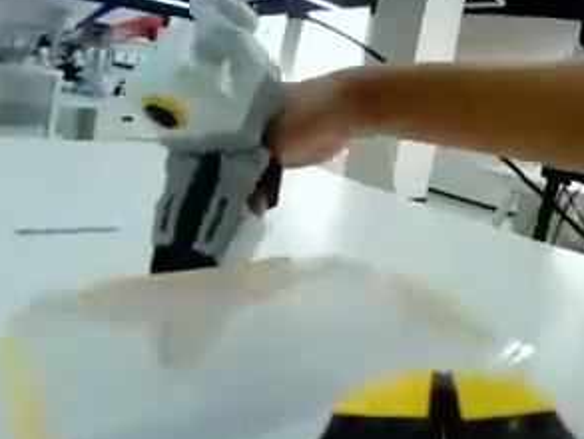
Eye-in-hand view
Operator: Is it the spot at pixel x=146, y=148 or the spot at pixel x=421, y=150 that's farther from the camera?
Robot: The spot at pixel x=421, y=150
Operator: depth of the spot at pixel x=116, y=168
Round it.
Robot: Approximately 74 cm
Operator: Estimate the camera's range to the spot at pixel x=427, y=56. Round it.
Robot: Approximately 429 cm
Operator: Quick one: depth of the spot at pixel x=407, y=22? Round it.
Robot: Approximately 427 cm
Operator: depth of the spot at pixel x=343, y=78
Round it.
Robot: Approximately 25 cm
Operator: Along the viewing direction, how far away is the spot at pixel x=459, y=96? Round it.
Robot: Approximately 23 cm
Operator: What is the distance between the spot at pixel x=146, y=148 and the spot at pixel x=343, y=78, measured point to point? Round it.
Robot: Approximately 86 cm
